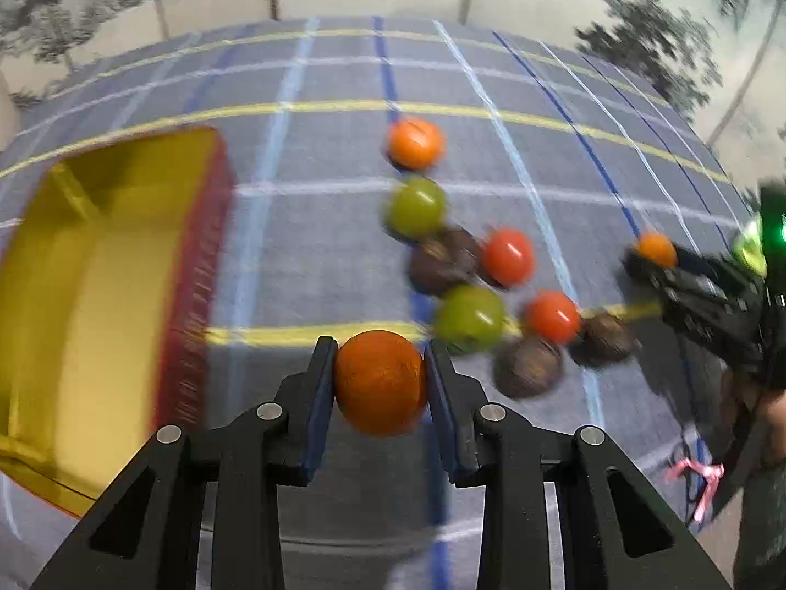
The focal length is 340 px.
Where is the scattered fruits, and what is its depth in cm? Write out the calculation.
Location: (469, 267)
Edge pixels: (407, 275), (480, 245)
Size in pixels = sqrt((480 - 407)**2 + (275 - 245)**2) = 79 px
Actual size ~ 4.4 cm
Depth = focal length * actual size / size in pixels = 340 * 4.4 / 79 = 18.9 cm
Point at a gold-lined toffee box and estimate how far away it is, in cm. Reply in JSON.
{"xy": [103, 284], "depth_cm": 17.5}
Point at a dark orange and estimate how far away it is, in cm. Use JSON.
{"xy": [379, 383], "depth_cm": 9.6}
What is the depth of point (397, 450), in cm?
14.3
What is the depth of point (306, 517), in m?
0.121
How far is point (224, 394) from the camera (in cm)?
15.2
